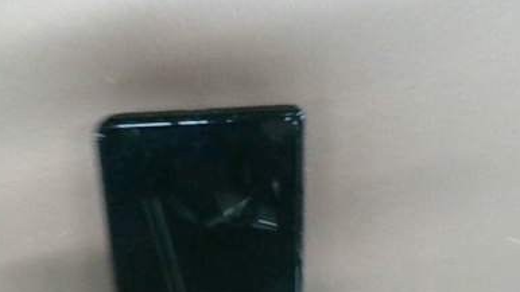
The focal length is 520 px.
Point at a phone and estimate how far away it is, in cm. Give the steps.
Pixel: (201, 277)
Edges: (115, 286), (301, 286)
Span in the image = 301 - 115 = 186 px
Actual span: about 6.7 cm
Depth = focal length * actual span / span in the image = 520 * 6.7 / 186 = 18.7 cm
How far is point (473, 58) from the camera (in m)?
0.17
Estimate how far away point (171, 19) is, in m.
0.17
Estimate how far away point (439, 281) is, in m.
0.20
